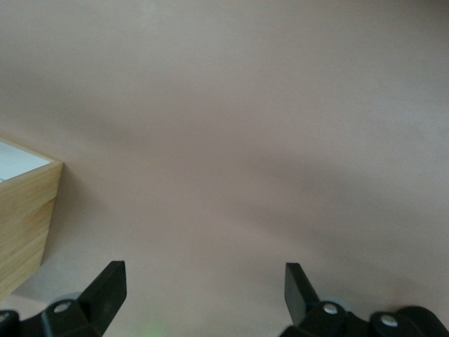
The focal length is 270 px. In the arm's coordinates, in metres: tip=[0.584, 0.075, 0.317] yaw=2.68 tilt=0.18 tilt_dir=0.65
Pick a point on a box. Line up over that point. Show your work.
Box: pixel (29, 218)
Where the gripper would land: (232, 154)
Offset right in the image ≈ -0.345 m
Offset up in the image ≈ -0.101 m
Image right, in the arm's axes = (cos(yaw), sin(yaw)) = (cos(2.68), sin(2.68)) = (-0.895, 0.445)
Image up, in the arm's axes = (-sin(yaw), cos(yaw)) = (-0.445, -0.895)
Move = offset right × image right + offset up × image up = -0.345 × (-0.895, 0.445) + (-0.101) × (-0.445, -0.895) = (0.354, -0.063) m
New position = tip + move = (0.584, 0.075) + (0.354, -0.063) = (0.938, 0.012) m
Distance to move = √(0.354² + (-0.063)²) = 0.360 m
Lined up before moving (within 0.02 m)? 0.360 ≥ 0.02, so no
